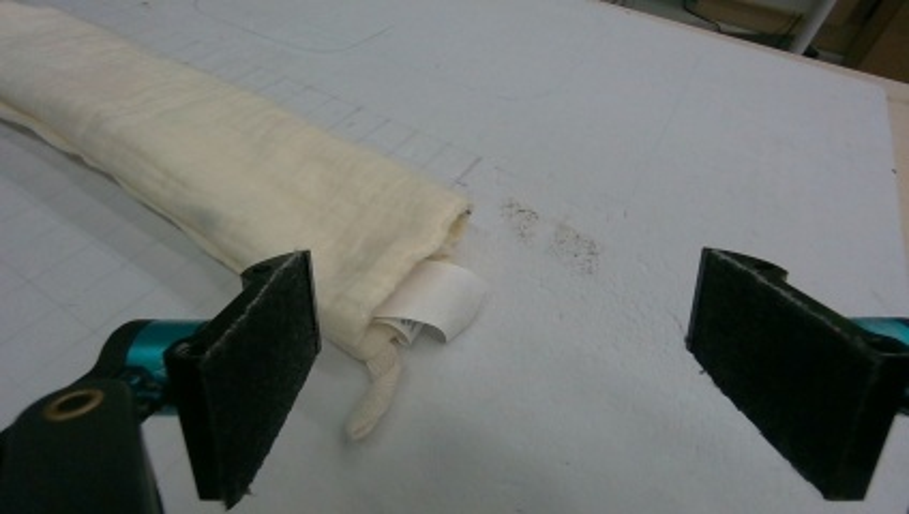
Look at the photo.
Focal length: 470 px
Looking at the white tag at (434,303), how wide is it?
3.6 centimetres
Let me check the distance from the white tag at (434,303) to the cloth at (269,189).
8.1 centimetres
